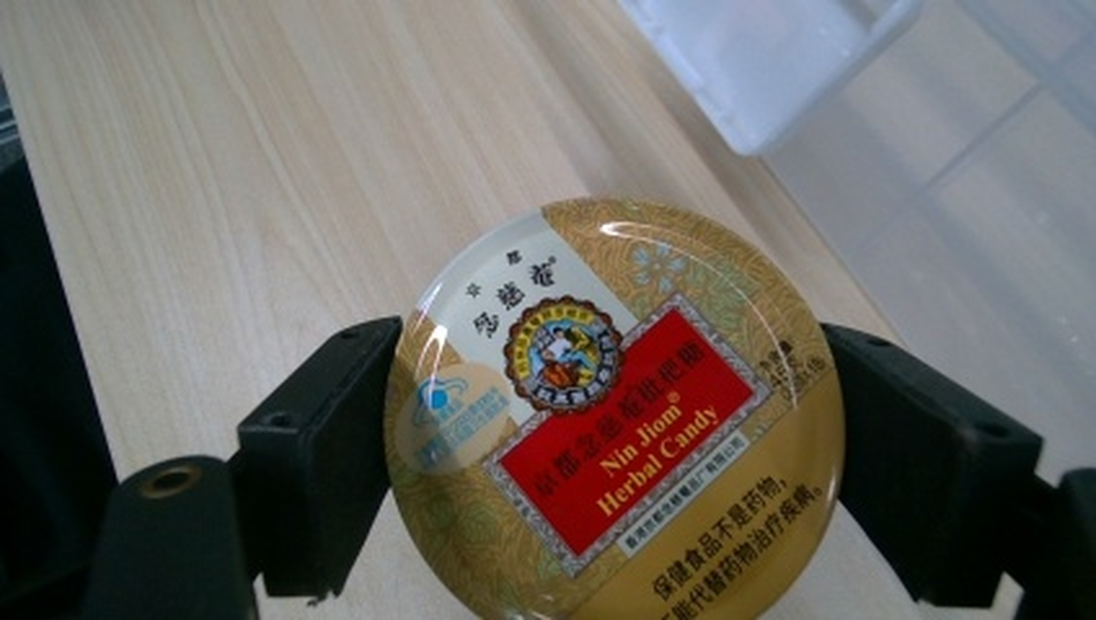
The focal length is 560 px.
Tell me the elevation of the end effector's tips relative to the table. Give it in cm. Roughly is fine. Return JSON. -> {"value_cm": 7}
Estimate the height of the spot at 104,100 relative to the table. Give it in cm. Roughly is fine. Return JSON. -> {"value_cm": 0}
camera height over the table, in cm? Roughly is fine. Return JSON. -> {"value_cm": 18}
